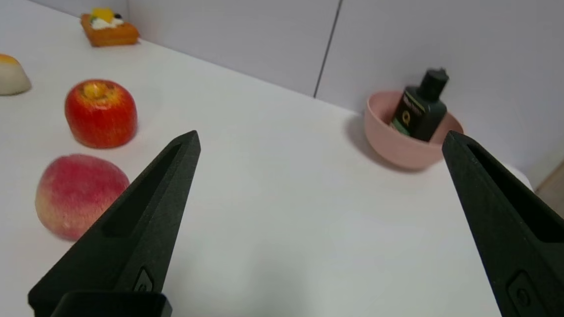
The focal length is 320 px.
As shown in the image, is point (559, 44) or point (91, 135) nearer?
point (91, 135)

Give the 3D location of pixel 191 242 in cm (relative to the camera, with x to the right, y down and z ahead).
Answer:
(-9.0, 8.4, 32.4)

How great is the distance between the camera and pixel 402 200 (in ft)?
1.39

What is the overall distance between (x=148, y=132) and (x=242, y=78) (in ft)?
0.74

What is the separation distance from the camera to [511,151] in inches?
20.97

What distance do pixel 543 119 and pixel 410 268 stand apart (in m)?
0.36

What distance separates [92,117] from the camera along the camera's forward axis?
14.21 inches

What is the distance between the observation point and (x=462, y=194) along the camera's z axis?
101mm

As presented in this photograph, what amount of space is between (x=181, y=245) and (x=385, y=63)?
1.361 ft

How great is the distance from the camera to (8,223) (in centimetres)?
30.7

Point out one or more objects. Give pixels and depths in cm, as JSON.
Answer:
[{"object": "bowl", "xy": [393, 147], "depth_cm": 43.5}]

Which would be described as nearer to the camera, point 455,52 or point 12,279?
point 12,279

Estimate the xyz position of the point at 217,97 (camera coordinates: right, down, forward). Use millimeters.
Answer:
(-109, -103, 541)

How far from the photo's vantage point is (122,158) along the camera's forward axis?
396mm

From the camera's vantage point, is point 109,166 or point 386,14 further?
point 386,14

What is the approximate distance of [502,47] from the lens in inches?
17.68

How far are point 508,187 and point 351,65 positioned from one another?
48.9 centimetres

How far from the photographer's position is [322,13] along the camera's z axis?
50.9 centimetres
